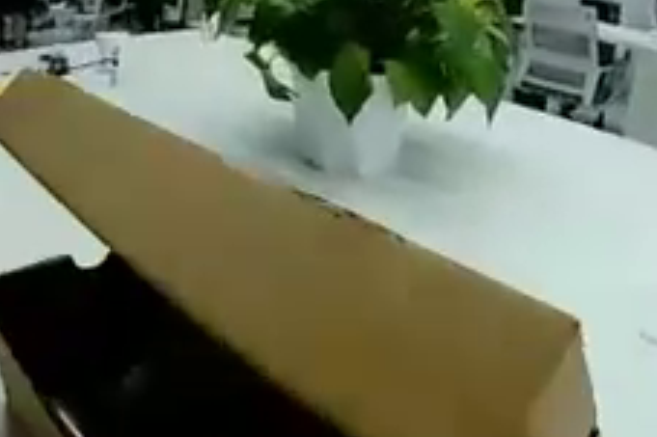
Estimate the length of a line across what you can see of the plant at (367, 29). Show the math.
True span ≈ 35.2 cm
Opposite edges: (217, 5), (511, 52)
Span in the image = sqrt((511 - 217)^2 + (52 - 5)^2) = 298 px
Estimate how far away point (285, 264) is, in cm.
14.0
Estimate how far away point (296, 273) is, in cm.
13.8
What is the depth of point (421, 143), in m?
0.89
